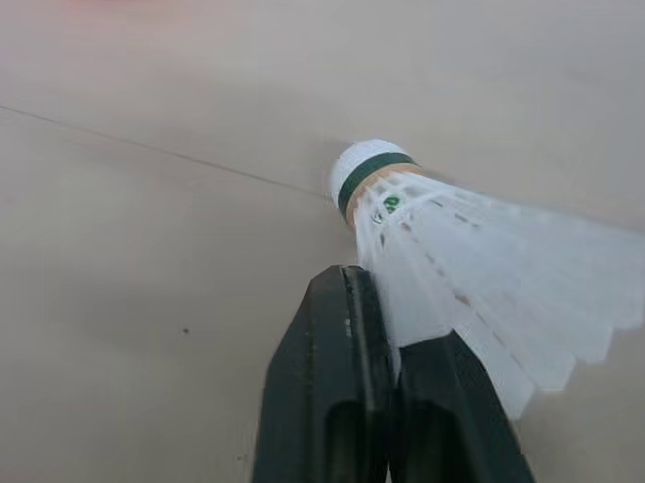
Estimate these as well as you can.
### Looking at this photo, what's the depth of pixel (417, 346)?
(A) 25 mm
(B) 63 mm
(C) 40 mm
B

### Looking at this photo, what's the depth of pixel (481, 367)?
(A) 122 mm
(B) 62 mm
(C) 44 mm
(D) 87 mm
B

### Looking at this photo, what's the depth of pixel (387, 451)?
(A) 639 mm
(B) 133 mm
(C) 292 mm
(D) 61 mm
D

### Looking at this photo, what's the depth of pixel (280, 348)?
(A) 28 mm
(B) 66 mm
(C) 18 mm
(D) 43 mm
B

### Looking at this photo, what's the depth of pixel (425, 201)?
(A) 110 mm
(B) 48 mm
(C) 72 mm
A

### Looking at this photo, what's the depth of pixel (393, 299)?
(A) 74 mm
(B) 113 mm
A

